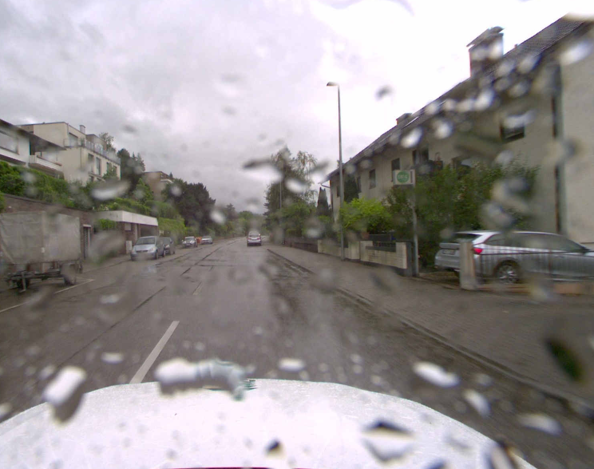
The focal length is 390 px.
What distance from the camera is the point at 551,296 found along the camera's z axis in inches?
372

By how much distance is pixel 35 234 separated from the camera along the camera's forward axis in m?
10.2

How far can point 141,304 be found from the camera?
8.07m

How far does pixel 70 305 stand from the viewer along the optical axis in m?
7.67

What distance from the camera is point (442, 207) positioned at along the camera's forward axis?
1459cm

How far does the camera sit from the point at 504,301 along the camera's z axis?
327 inches

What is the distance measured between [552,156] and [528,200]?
1533 millimetres

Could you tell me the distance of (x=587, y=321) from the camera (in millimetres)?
6609

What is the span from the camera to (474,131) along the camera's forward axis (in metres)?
18.4

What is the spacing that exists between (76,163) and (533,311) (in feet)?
178

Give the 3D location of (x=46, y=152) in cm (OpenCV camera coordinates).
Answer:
(-2918, -946, 4031)

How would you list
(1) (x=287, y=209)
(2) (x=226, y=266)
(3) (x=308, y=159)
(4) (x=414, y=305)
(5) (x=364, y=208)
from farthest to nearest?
1. (3) (x=308, y=159)
2. (1) (x=287, y=209)
3. (5) (x=364, y=208)
4. (2) (x=226, y=266)
5. (4) (x=414, y=305)

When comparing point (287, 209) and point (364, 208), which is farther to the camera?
point (287, 209)

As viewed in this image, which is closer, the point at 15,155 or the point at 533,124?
the point at 533,124

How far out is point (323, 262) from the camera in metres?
19.2

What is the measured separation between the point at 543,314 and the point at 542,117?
1013 cm

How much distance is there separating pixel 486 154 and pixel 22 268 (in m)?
17.8

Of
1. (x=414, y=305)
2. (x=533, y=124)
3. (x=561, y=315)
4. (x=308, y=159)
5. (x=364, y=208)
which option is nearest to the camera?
(x=561, y=315)

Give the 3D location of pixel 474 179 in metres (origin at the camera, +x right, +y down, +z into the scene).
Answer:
(5.56, -1.77, 14.13)

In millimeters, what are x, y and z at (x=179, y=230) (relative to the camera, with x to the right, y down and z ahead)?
(-21136, -737, 66009)

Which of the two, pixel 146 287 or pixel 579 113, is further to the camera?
pixel 579 113

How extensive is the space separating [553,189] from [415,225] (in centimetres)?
460

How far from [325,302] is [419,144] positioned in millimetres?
16069
